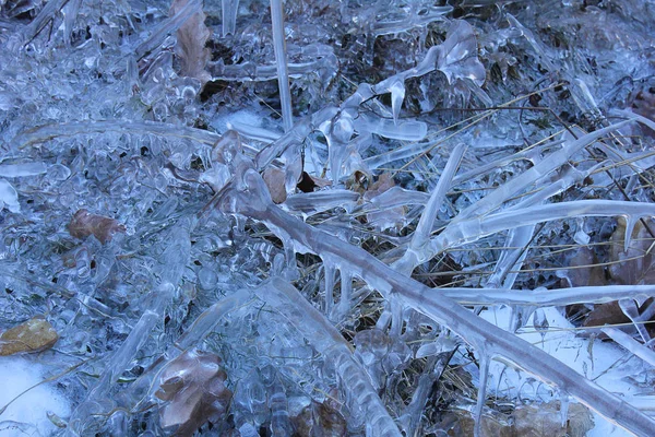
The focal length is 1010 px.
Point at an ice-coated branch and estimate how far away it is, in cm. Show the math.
Pixel: (534, 173)
Edge pixels: (453, 223), (632, 118)
Apparent span = sqrt((632 - 453)^2 + (223 - 118)^2) = 208 px
True span ≈ 14.6 cm
Depth = focal length * true span / apparent span = 1010 * 14.6 / 208 = 70.9 cm
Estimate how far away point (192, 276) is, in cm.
79.7
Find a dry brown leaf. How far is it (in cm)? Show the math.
Pixel: (94, 226)
Edge pixels: (69, 223), (124, 231)
Apparent span = sqrt((124 - 69)^2 + (231 - 223)^2) = 56 px
True span ≈ 4.6 cm
Depth = focal length * true span / apparent span = 1010 * 4.6 / 56 = 83.0 cm
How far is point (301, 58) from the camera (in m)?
0.991
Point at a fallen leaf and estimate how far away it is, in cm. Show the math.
Pixel: (192, 392)
Edge pixels: (177, 435), (206, 353)
Apparent span = sqrt((206 - 177)^2 + (435 - 353)^2) = 87 px
True span ≈ 6.1 cm
Depth = focal length * true span / apparent span = 1010 * 6.1 / 87 = 70.8 cm
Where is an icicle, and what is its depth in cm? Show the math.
Pixel: (430, 214)
Edge pixels: (404, 272), (462, 144)
Apparent span = sqrt((462 - 404)^2 + (272 - 144)^2) = 141 px
True span ≈ 9.9 cm
Depth = focal length * true span / apparent span = 1010 * 9.9 / 141 = 70.9 cm
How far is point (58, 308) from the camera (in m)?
0.767
